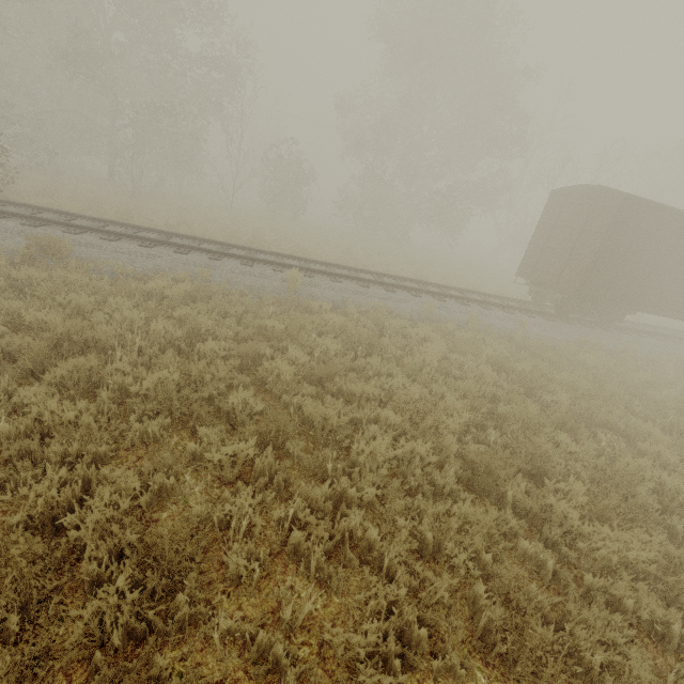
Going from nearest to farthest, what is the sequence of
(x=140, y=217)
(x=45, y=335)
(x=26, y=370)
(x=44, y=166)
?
1. (x=26, y=370)
2. (x=45, y=335)
3. (x=140, y=217)
4. (x=44, y=166)

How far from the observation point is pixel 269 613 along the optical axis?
305 centimetres

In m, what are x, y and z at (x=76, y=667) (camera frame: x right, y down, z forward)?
(-1.93, 2.36, 2.48)

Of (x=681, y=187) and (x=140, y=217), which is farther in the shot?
(x=681, y=187)

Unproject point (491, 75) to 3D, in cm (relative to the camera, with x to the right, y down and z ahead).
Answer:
(1001, -1791, 2297)

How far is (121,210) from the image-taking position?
14.8m

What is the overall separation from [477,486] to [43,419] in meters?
5.44

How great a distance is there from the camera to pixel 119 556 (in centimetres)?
309

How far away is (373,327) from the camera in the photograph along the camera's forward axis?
31.5 feet

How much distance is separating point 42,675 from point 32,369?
13.1ft

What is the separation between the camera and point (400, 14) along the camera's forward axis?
24375 millimetres

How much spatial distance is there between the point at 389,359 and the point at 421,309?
4049 millimetres

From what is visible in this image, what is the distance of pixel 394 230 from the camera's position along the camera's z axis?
28.5 m

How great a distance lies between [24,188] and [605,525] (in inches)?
908

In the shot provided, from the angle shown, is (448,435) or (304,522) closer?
(304,522)

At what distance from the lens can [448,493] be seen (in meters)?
4.71

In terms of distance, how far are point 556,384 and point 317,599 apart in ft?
24.0

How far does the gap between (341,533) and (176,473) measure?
1.99 meters

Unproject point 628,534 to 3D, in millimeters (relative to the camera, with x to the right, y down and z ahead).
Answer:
(3351, 2253, 3994)

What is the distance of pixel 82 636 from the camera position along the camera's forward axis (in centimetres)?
264

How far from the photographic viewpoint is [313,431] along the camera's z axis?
507 cm

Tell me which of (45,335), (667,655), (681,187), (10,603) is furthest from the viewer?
(681,187)
